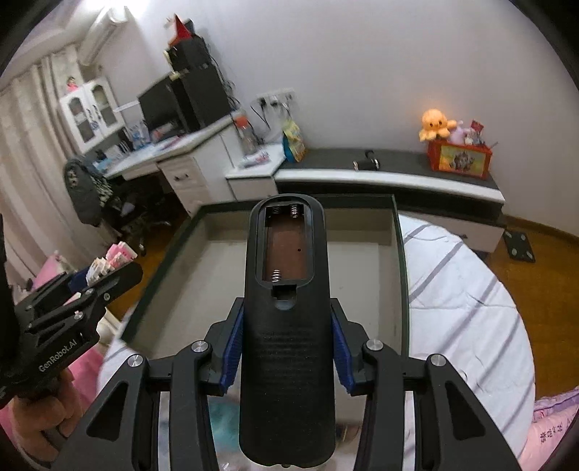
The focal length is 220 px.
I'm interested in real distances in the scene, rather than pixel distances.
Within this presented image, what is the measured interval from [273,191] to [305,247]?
1.090 metres

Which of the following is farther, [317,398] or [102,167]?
[102,167]

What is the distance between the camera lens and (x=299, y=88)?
101.0 centimetres

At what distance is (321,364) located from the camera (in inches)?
3.36

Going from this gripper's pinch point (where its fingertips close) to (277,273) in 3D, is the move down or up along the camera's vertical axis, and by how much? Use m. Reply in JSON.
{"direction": "up", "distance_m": 0.025}

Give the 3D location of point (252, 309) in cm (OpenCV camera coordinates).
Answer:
(-1.5, 2.8, 9.9)

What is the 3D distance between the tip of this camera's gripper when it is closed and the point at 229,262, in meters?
0.187

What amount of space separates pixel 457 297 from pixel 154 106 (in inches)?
74.01

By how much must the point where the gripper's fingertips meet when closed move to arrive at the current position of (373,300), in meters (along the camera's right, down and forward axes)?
(0.089, 0.016, 0.080)

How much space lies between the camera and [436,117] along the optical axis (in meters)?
0.710

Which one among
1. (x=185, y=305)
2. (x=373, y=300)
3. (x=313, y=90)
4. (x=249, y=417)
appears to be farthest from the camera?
(x=313, y=90)

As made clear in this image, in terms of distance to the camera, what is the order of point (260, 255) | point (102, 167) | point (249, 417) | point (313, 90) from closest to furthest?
point (249, 417), point (260, 255), point (313, 90), point (102, 167)

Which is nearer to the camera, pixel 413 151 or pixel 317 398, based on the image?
pixel 317 398

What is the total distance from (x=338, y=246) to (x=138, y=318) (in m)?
0.260

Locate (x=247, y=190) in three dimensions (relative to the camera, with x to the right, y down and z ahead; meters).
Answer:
(-0.212, -0.329, 1.216)

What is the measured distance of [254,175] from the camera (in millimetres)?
1120

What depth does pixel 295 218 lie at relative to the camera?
121 millimetres

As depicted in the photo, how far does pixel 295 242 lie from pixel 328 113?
1.236 m

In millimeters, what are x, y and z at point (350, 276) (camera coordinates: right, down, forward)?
(72, 30, 237)

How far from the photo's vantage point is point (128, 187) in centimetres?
145.8

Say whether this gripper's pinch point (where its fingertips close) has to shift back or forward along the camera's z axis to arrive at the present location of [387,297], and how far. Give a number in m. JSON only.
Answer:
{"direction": "forward", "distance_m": 0.076}

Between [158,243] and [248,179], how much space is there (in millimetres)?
1103

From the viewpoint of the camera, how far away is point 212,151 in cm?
107.8

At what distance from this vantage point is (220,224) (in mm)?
333

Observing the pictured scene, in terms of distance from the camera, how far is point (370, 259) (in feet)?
0.807

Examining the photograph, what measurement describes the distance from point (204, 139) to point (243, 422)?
1.210m

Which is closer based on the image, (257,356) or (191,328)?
(257,356)
